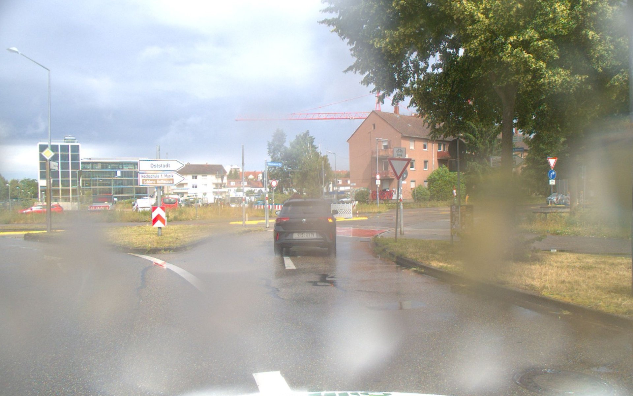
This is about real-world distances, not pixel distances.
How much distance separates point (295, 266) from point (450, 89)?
6004 mm

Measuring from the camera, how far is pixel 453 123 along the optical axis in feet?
50.1

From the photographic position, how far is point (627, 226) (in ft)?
56.8

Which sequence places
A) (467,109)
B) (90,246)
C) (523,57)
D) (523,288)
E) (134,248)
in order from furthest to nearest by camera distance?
(90,246)
(134,248)
(467,109)
(523,57)
(523,288)

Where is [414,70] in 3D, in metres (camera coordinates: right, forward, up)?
(2.60, 14.82, 3.29)

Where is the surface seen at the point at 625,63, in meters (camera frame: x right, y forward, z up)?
(5.79, 10.15, 2.39)

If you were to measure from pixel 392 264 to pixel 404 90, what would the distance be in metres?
4.85

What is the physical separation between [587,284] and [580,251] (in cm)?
558

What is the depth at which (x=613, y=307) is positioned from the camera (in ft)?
22.1

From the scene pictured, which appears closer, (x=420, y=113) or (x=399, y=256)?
(x=399, y=256)

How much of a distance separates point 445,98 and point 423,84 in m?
1.49

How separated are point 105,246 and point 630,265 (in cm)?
1617

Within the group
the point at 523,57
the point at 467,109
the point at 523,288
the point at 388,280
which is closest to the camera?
the point at 523,288

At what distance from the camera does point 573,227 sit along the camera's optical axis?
756 inches

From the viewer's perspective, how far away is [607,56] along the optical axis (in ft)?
33.5

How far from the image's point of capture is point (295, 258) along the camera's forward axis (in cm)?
1418

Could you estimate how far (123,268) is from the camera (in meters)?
20.1

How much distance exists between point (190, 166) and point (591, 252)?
1424 centimetres

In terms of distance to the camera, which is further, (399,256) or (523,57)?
(399,256)

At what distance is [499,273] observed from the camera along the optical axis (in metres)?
10.0

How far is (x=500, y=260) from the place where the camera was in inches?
473

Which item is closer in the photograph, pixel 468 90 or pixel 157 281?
pixel 157 281

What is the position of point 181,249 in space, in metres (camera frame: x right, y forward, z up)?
(-4.40, 16.65, -1.64)
